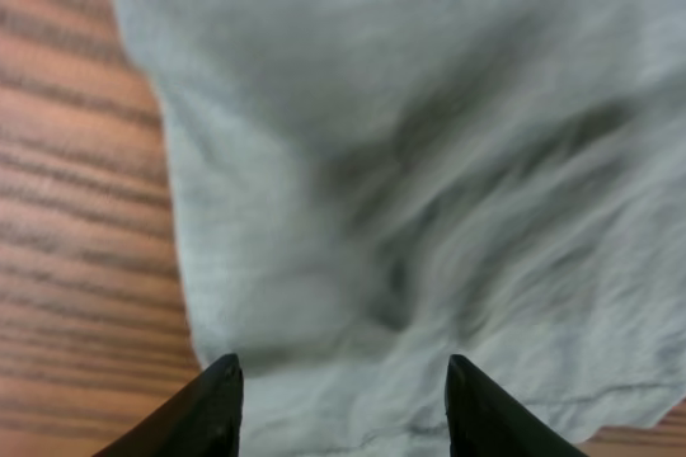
gripper approach offset of the grey garment at [461, 164]: 0.4 in.
in-plane offset from the gripper axis to the grey garment at [461, 164]: Right 0.9 in, then up 1.9 in.
